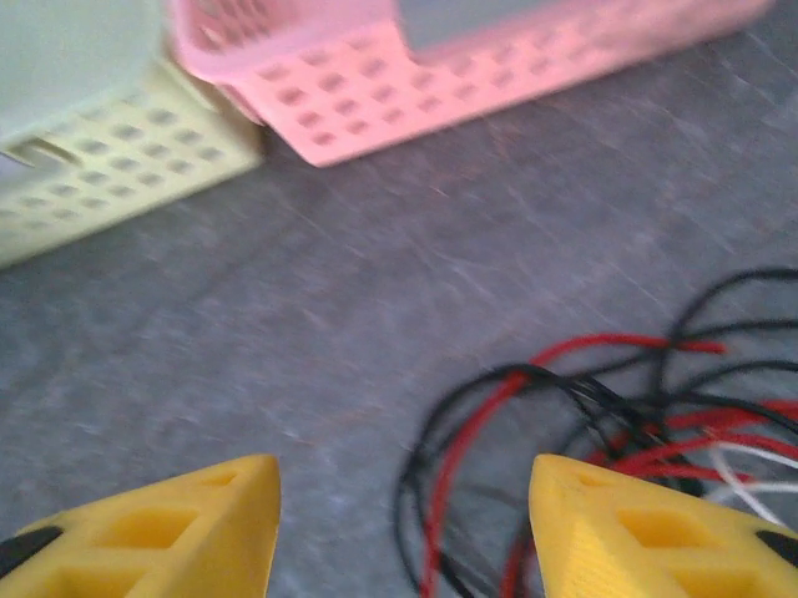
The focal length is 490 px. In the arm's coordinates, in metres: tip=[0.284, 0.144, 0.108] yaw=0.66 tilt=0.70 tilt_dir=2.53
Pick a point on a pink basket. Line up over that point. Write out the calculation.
Pink basket: at (498, 75)
Where the gripper would land: (466, 439)
Error right in the image ≈ 0.018 m
Error up in the image ≈ 0.133 m
Image right, in the arm's axes = (cos(yaw), sin(yaw)) = (cos(0.66), sin(0.66)) = (0.790, 0.613)
Image up, in the arm's axes = (-sin(yaw), cos(yaw)) = (-0.613, 0.790)
Move = error right × image right + error up × image up = 0.018 × (0.790, 0.613) + 0.133 × (-0.613, 0.790) = (-0.067, 0.116) m
Target = tip + move = (0.284, 0.144) + (-0.067, 0.116) = (0.217, 0.260) m
Distance to move = √((-0.067)² + 0.116²) = 0.134 m
Lined up already (within 0.02 m)? 0.134 ≥ 0.02, so no
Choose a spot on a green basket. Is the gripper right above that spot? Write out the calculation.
Green basket: at (112, 161)
Where the gripper would land: (466, 439)
Error right in the image ≈ -0.129 m
Error up in the image ≈ 0.106 m
Image right, in the arm's axes = (cos(yaw), sin(yaw)) = (cos(0.66), sin(0.66)) = (0.790, 0.613)
Image up, in the arm's axes = (-sin(yaw), cos(yaw)) = (-0.613, 0.790)
Move = error right × image right + error up × image up = -0.129 × (0.790, 0.613) + 0.106 × (-0.613, 0.790) = (-0.167, 0.005) m
Target = tip + move = (0.284, 0.144) + (-0.167, 0.005) = (0.117, 0.149) m
Distance to move = √((-0.167)² + 0.005²) = 0.167 m
Lined up (within 0.02 m)? 0.167 ≥ 0.02, so no
